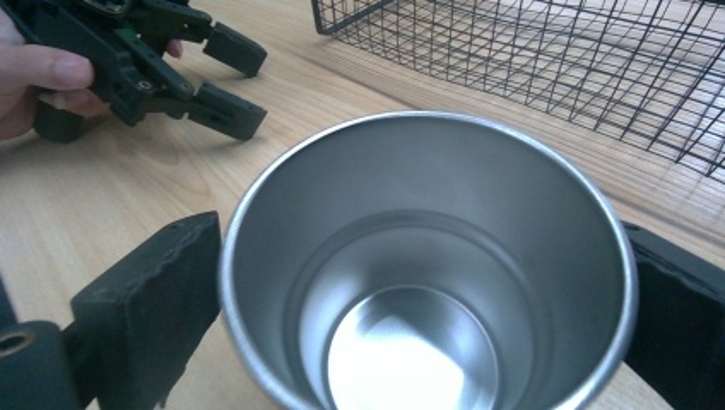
Locate the cup and estimate the distance from the camera (inches). Answer 'none' if you can't see it.
Answer:
(428, 282), 4.8 inches
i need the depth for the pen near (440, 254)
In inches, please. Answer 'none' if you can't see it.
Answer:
none
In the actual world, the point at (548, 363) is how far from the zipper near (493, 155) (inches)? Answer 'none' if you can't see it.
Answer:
none
What's the z-distance of the point at (662, 36) from the camera (inches)?
Answer:
Approx. 10.4 inches
